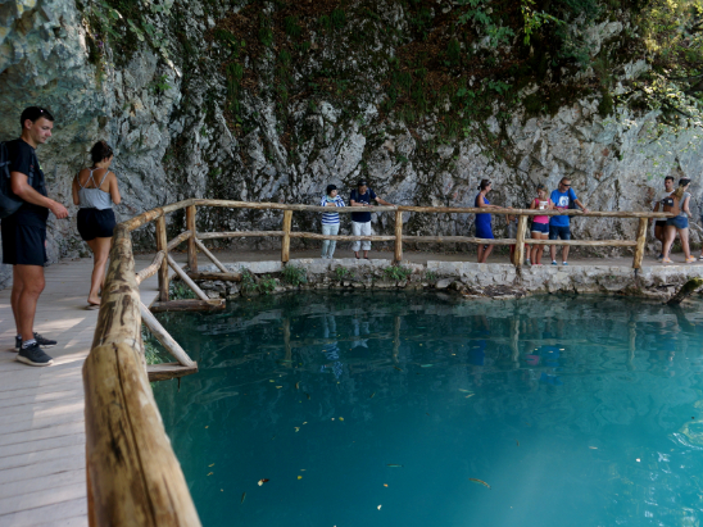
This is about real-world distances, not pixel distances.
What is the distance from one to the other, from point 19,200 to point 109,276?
134 centimetres

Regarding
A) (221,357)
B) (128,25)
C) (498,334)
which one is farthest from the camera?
(128,25)

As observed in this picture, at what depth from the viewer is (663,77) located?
11.5 meters

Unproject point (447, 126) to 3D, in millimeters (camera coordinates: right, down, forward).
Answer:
(2273, -3263, 11716)

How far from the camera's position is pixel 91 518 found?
50.8 inches

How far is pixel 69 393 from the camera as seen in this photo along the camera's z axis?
9.54ft

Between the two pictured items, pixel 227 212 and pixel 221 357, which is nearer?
pixel 221 357

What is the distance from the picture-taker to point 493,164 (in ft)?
38.0

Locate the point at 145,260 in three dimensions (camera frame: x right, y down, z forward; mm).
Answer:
(-3421, -43, 8179)

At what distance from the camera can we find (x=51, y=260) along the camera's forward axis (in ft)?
24.8

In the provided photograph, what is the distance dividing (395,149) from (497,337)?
20.0 feet

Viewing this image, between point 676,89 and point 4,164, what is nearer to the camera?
point 4,164

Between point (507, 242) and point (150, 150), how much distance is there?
279 inches

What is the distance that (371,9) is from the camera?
12.2 m

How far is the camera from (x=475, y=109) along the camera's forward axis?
11.8m

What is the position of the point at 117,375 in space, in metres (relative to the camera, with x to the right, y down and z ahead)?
(-0.62, 0.29, 1.30)

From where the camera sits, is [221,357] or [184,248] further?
[184,248]

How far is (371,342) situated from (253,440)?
266cm

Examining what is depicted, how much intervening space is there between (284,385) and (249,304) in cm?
311

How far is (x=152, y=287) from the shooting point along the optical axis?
20.5ft

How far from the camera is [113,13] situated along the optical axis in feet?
25.3

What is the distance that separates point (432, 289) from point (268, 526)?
6520mm

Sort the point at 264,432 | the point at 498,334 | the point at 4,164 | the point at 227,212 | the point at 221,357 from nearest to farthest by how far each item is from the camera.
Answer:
the point at 4,164
the point at 264,432
the point at 221,357
the point at 498,334
the point at 227,212
